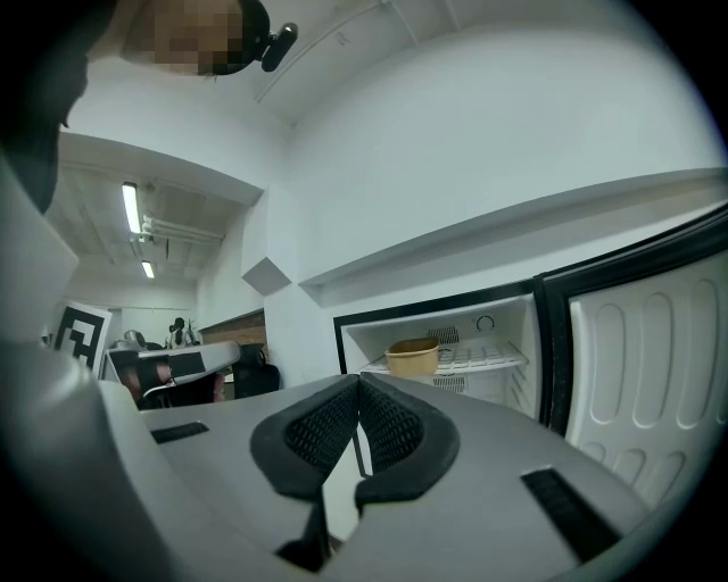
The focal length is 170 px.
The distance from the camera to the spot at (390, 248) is 25.5 in.
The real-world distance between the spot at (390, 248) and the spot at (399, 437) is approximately 24.7 in.
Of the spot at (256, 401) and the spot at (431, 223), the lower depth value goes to the spot at (256, 401).
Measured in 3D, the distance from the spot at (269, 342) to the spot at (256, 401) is 45.7 in.
